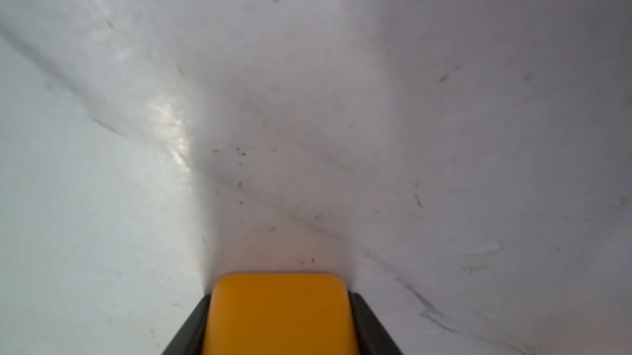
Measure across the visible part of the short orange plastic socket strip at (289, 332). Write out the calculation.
True span: about 4.6 cm
Endpoints: (205, 332), (354, 332)
Apparent span = 354 - 205 = 149 px
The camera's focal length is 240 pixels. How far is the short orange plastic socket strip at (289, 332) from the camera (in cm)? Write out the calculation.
Depth = focal length * true span / apparent span = 240 * 4.6 / 149 = 7.4 cm
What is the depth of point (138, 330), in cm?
10.4
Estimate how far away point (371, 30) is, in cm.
4.8
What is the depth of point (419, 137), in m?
0.061
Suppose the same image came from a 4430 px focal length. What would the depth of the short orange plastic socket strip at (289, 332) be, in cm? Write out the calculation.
Depth = focal length * true span / apparent span = 4430 * 4.6 / 149 = 136.8 cm
